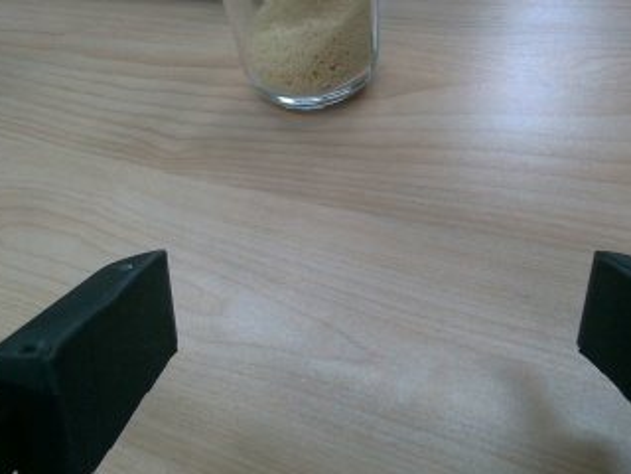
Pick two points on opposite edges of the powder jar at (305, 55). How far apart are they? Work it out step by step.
Actual size ≈ 5.4 cm
Endpoints: (241, 55), (375, 55)
Size in pixels = 375 − 241 = 134 px
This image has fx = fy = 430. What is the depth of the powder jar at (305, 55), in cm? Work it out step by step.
Distance from the camera = focal length × actual size ÷ size in pixels = 430 × 5.4 ÷ 134 = 17.3 cm
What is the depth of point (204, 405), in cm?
11.7
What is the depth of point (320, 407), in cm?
11.4
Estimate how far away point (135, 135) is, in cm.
19.0
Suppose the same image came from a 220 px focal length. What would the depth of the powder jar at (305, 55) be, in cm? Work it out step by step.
Distance from the camera = focal length × actual size ÷ size in pixels = 220 × 5.4 ÷ 134 = 8.9 cm
